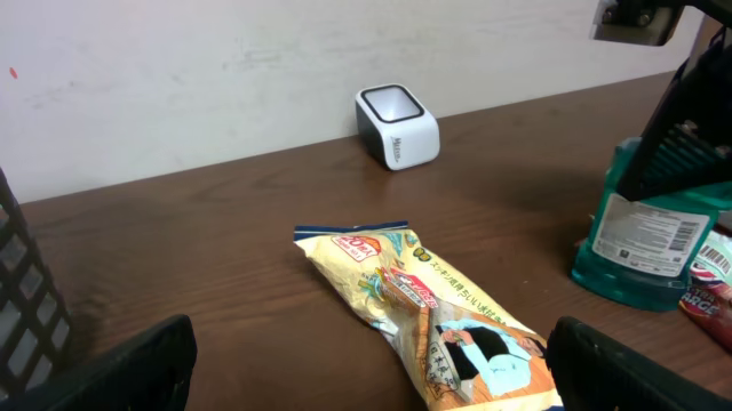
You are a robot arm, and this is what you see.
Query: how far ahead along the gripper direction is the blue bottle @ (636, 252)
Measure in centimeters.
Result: I'd say 15.7 centimeters.
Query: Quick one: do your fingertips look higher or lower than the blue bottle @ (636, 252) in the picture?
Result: In the picture, the fingertips appear lower than the blue bottle @ (636, 252).
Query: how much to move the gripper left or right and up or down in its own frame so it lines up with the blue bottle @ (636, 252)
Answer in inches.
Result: Move the gripper 7.7 inches to the right and 3.0 inches down.
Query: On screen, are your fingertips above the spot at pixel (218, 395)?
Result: Yes.
